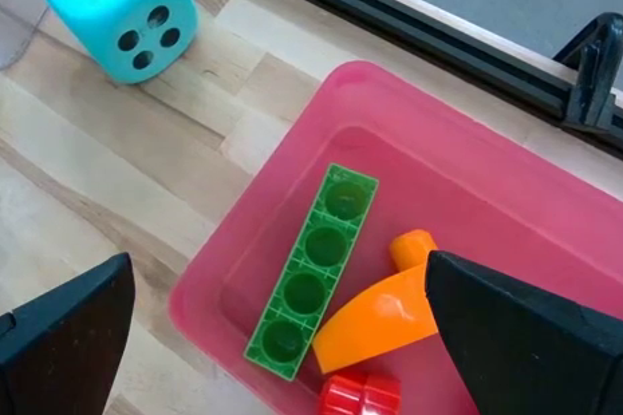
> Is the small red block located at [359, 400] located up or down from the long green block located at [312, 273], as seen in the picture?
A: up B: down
B
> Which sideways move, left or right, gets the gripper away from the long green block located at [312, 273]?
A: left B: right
A
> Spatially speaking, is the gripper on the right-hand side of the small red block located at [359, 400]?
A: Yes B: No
B
